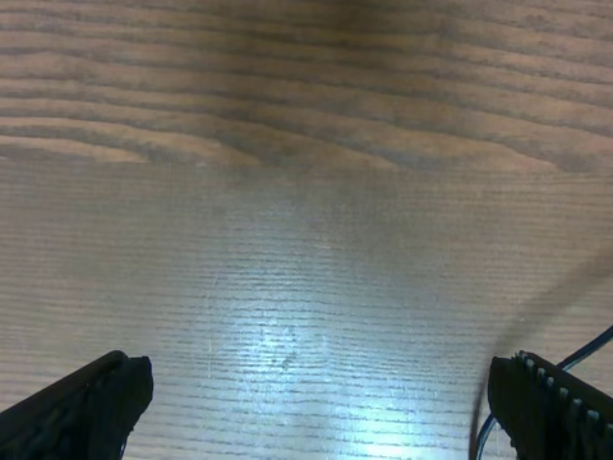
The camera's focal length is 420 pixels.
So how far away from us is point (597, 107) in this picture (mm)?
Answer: 214mm.
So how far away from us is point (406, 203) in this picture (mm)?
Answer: 221mm.
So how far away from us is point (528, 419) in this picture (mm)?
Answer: 85mm.
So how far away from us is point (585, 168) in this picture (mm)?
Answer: 218mm.
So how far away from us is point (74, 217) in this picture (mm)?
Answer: 225mm.
